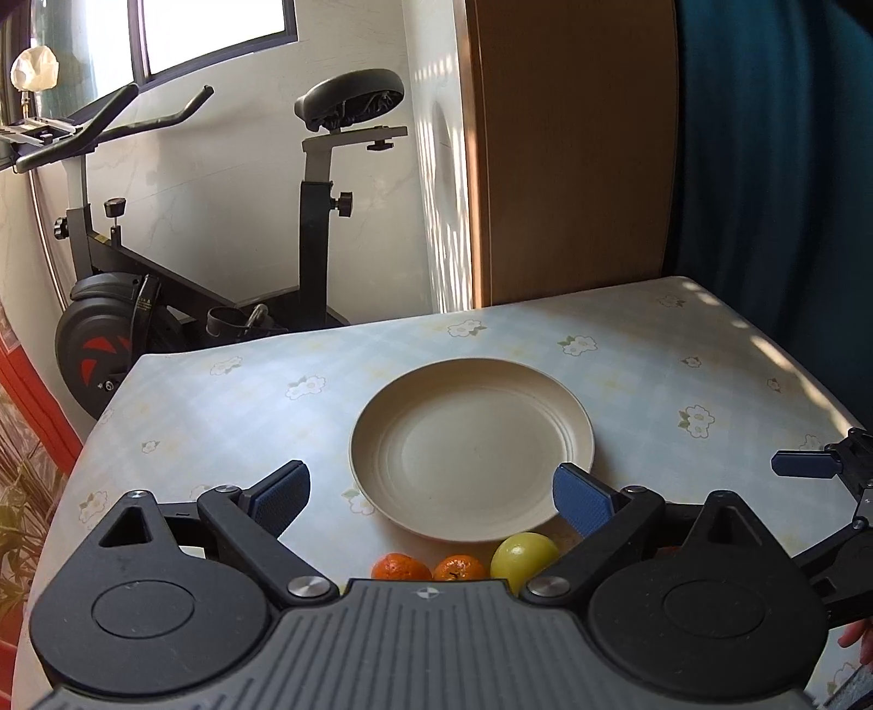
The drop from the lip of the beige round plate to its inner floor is 2.2 cm.
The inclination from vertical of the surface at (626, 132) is 1 deg.
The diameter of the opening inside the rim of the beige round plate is 17.9 cm.
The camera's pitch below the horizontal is 35 deg.
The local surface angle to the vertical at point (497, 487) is 89 deg.
